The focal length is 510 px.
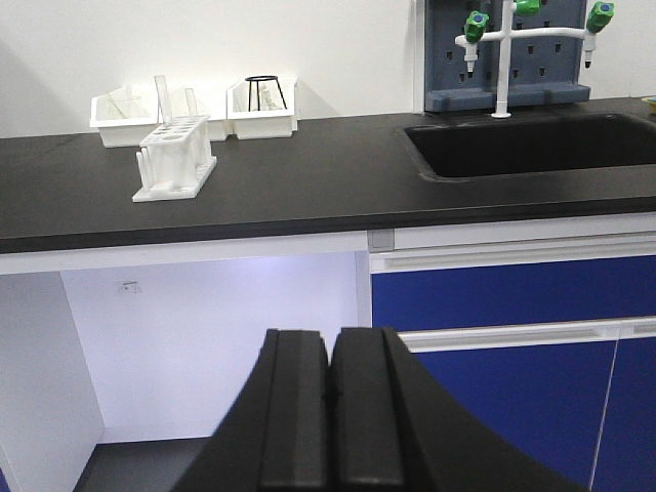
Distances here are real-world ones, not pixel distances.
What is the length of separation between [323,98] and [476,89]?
0.405 meters

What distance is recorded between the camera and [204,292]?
46.41 inches

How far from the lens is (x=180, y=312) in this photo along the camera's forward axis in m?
1.195

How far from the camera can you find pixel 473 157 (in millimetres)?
1224

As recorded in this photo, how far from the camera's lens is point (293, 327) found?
1.269 metres

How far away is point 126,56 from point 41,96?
0.263 metres

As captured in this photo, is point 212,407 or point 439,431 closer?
point 439,431

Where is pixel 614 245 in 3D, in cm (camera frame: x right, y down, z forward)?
(41.9, 2.1, 75.2)

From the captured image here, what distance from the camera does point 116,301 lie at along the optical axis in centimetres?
118.1

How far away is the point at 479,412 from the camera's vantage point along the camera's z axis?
2.835 ft

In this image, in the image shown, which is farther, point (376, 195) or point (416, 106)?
point (416, 106)

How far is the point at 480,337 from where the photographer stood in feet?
2.639

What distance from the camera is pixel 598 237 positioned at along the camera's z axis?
0.747m

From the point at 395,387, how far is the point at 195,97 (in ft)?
4.535

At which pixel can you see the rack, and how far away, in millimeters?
(176, 158), 835 millimeters

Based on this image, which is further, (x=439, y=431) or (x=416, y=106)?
(x=416, y=106)

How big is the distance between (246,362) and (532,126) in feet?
2.928

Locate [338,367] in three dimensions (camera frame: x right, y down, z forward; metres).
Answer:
(0.002, 0.027, 0.101)
